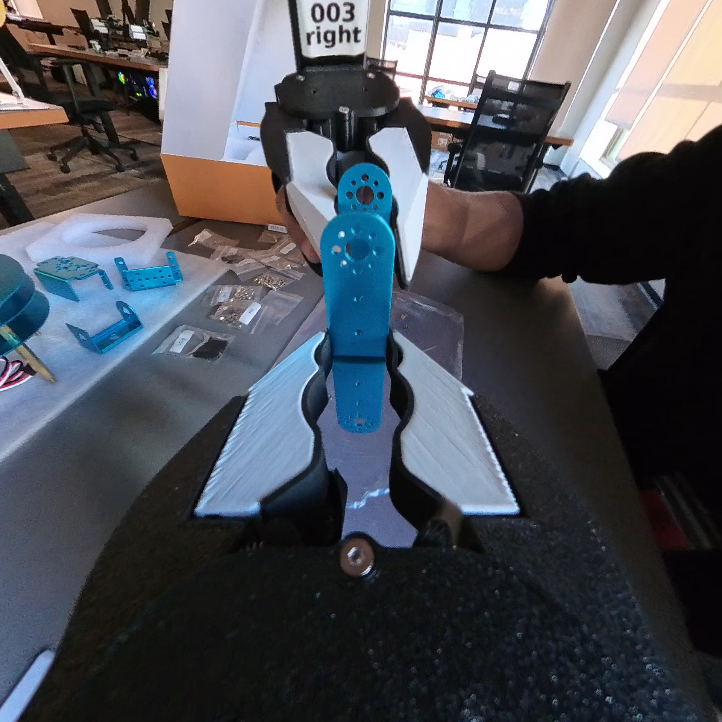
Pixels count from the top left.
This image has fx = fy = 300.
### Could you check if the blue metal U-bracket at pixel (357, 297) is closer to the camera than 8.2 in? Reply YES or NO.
YES.

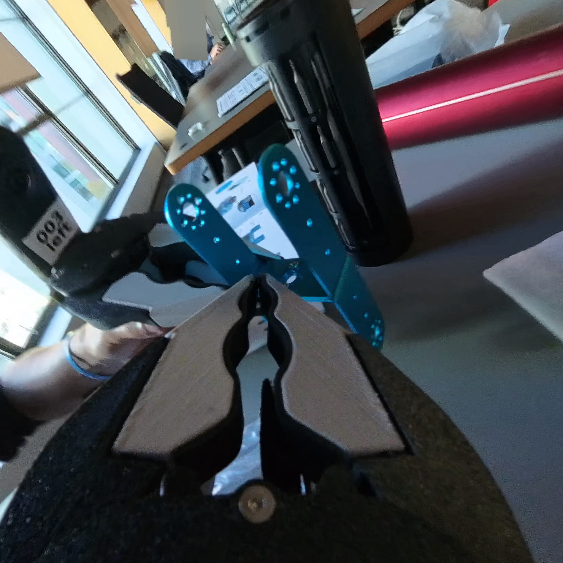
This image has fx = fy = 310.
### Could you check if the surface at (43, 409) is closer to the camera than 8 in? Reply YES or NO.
NO.

